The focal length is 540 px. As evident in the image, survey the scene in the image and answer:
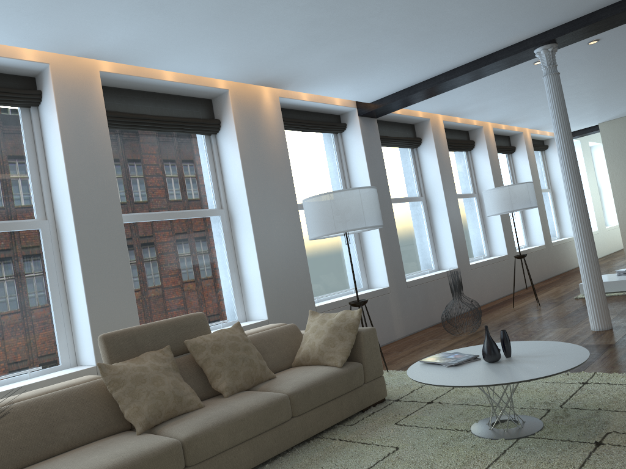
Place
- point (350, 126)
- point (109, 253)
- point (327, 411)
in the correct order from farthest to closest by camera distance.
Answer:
1. point (350, 126)
2. point (109, 253)
3. point (327, 411)

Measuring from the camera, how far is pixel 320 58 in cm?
500

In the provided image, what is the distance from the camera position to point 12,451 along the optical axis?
108 inches

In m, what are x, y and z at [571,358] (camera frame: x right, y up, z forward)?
(1.40, -0.67, 2.93)

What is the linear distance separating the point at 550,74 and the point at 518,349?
3.34 meters

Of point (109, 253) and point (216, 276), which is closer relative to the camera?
point (109, 253)

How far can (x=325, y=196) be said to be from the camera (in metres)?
4.69

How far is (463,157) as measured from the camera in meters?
9.74

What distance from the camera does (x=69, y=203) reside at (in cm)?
410

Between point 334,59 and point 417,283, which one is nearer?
point 334,59

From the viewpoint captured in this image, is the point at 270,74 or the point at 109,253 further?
the point at 270,74

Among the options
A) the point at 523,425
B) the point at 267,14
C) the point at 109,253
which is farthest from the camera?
the point at 109,253

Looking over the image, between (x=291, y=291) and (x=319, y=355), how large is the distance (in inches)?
65.5

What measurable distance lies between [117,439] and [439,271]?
19.9 ft

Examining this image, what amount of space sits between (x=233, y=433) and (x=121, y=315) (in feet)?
5.43

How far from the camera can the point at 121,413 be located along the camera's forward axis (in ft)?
10.4

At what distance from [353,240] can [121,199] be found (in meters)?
3.17

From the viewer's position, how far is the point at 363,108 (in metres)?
6.90

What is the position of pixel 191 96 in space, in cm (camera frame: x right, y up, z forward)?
(-122, 138, 543)

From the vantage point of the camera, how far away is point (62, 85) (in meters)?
4.19

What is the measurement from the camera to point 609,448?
2639mm

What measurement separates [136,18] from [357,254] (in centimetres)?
416

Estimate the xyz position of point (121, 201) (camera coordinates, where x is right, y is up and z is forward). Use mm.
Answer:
(-1692, 290, 4800)
